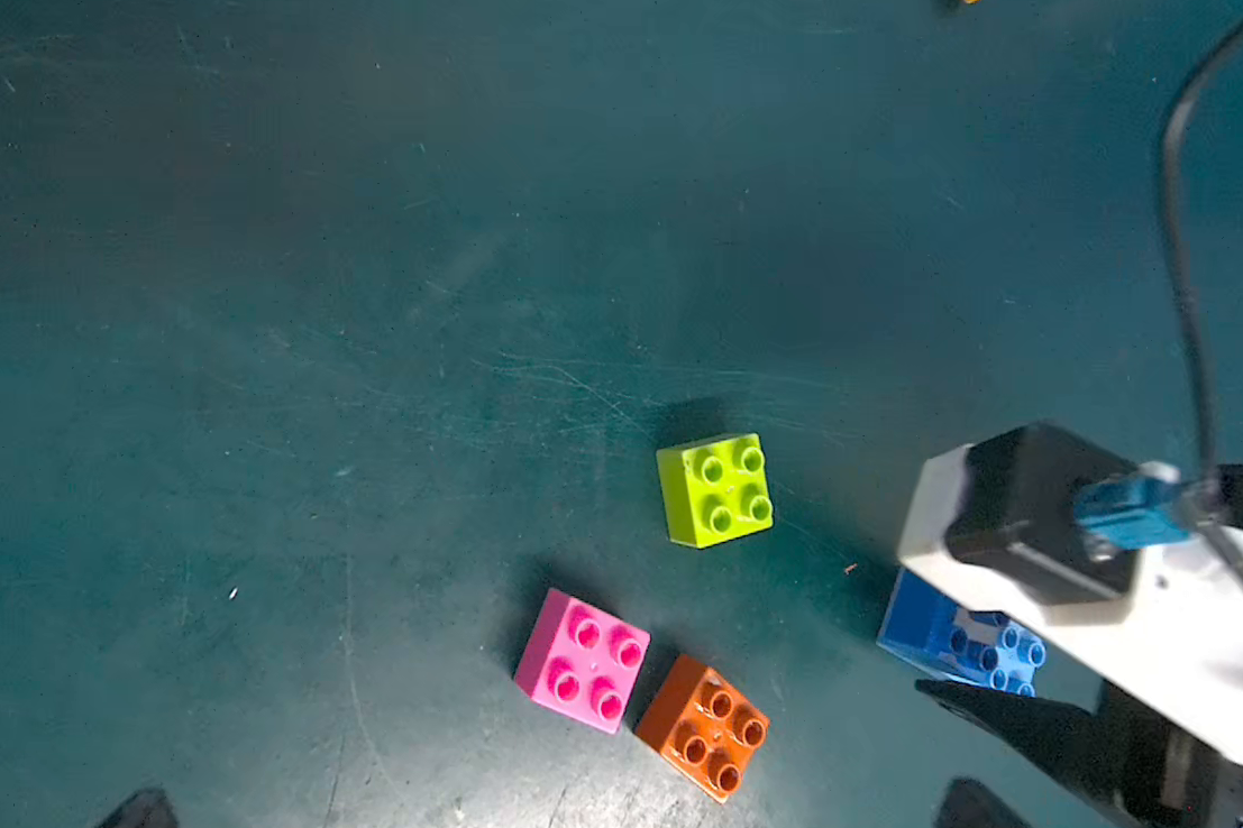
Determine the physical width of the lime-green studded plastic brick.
Approximately 0.036 m.
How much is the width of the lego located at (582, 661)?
Approximately 0.036 m.
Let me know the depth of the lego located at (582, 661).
Approximately 0.235 m.
